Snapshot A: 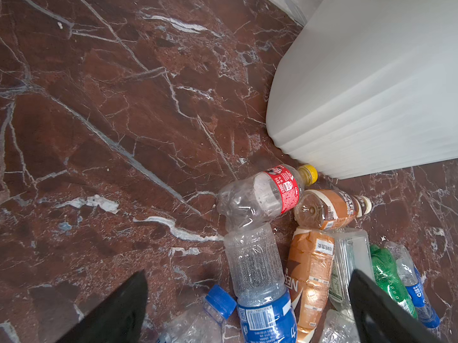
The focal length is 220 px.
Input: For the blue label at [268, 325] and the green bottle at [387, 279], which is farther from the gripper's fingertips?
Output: green bottle
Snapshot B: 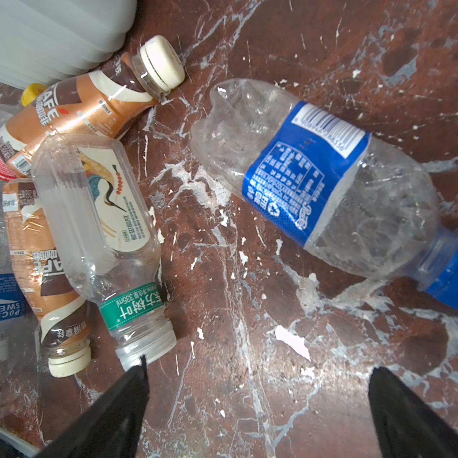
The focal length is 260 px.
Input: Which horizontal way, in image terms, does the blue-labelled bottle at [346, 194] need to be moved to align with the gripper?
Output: left
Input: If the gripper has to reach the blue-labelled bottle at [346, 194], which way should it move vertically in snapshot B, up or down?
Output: up
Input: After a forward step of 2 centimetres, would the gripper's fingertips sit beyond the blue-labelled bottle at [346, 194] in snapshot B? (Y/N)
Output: N
